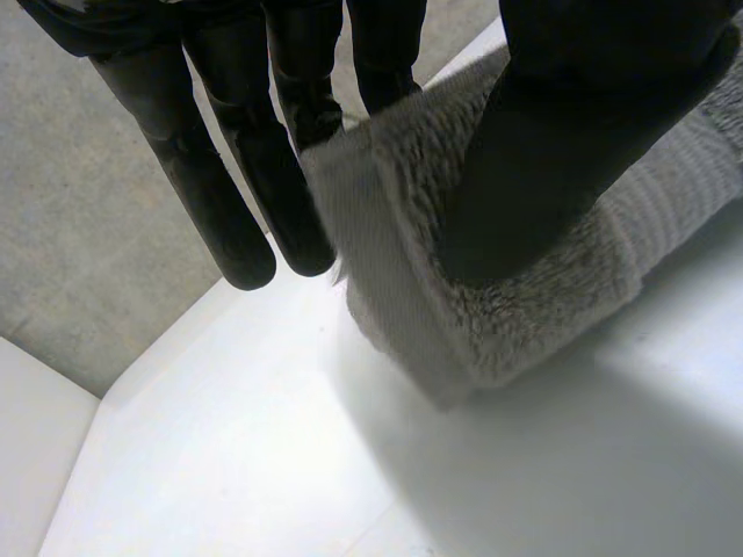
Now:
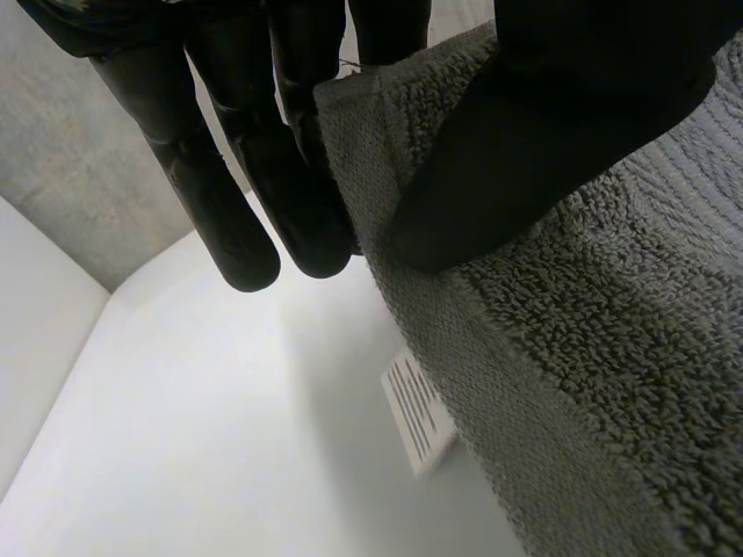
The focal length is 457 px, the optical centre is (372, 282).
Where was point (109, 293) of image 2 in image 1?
[99, 398]
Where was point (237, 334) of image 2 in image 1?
[199, 414]
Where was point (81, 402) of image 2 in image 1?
[82, 497]
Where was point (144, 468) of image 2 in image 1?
[134, 533]
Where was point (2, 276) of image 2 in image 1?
[3, 402]
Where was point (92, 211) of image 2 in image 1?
[76, 330]
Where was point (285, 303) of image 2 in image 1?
[233, 382]
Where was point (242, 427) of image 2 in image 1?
[202, 483]
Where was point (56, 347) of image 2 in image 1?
[55, 456]
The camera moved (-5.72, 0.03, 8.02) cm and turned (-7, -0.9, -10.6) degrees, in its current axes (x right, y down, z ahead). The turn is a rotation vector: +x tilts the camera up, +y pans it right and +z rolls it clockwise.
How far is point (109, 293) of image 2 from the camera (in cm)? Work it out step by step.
Same point in image 1: (99, 398)
Lens distortion: small
Corrected for the turn = (99, 398) rotated by (7, 0.9, 10.6) degrees = (102, 290)
Disparity in x = 102 - 109 = -7 px, too small to triangulate
Estimated depth ≈ 57.9 cm
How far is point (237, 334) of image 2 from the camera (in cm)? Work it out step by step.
Same point in image 1: (199, 414)
Lens distortion: small
Corrected for the turn = (199, 414) rotated by (7, 0.9, 10.6) degrees = (195, 323)
Disparity in x = 195 - 237 = -42 px
Pixels from centre = 195 - 372 = -177 px
Depth = (focal length × move right - pixels from centre × move ahead) / disparity = (457 × (-5.72) - (-177) × 8.02) / (-42) = (-2614.04 - (-1419.54)) / (-42) = -1194.5 / (-42) = 28.4 cm
